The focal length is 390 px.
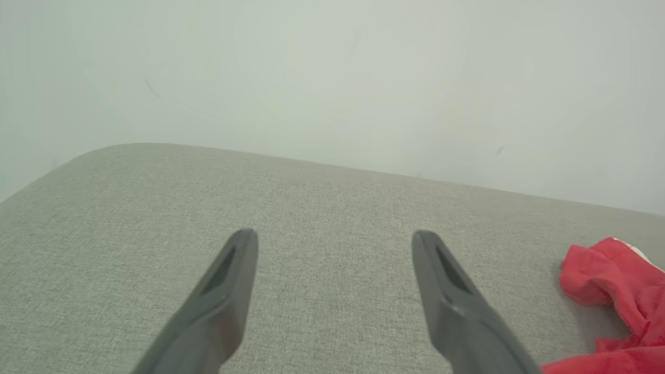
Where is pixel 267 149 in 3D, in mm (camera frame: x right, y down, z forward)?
(-113, -65, 682)

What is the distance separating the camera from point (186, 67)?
63.5cm

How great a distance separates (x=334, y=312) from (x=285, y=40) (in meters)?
0.480

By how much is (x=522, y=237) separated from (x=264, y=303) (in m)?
0.257

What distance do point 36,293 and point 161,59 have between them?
0.483 metres

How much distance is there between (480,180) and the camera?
690 millimetres

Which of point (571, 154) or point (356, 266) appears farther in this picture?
point (571, 154)

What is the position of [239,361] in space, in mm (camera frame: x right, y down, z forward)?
(-54, 101, 212)

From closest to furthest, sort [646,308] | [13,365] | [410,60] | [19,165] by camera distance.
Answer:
[13,365] < [646,308] < [410,60] < [19,165]

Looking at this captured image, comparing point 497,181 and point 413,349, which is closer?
point 413,349

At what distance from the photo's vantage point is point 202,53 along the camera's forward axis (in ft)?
2.053

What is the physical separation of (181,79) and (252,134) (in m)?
0.141

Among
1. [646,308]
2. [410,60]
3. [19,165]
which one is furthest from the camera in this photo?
[19,165]

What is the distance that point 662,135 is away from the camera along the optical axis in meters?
0.644

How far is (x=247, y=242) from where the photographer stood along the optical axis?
0.100 m

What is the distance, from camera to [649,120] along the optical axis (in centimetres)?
63.5

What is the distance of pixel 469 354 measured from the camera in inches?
2.96

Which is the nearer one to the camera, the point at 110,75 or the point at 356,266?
the point at 356,266

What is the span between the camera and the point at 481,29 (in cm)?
59.5

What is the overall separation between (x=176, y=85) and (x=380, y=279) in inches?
20.65

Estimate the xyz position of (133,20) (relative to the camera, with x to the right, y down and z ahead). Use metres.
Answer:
(-0.309, -0.258, 0.610)

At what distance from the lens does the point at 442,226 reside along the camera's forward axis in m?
0.366

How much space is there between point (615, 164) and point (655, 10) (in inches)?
9.24
